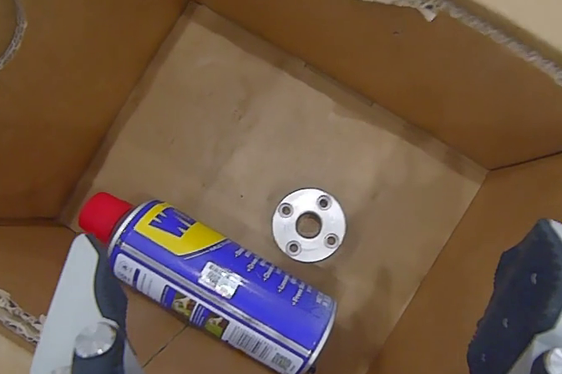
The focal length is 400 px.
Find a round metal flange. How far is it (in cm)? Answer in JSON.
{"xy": [310, 218], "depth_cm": 31.9}
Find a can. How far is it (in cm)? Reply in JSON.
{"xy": [213, 282], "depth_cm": 26.3}
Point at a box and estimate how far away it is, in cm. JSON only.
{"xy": [454, 12], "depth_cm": 17.7}
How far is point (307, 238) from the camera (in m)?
0.31
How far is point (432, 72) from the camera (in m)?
0.23
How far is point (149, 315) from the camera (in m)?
0.27
